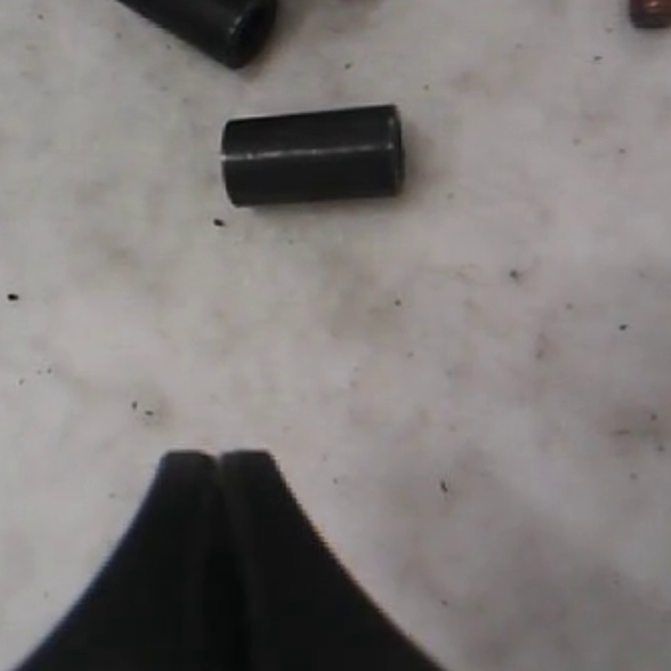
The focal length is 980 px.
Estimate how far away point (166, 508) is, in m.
0.10
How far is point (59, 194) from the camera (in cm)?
21.6
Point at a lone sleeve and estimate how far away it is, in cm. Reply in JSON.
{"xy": [313, 156], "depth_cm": 18.8}
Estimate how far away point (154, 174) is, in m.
0.21
